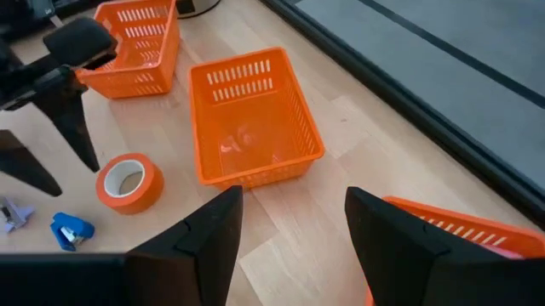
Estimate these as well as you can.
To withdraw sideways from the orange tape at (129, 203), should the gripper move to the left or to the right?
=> right
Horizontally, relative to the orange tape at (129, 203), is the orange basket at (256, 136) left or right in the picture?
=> right
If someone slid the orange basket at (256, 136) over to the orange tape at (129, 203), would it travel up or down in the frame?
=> down
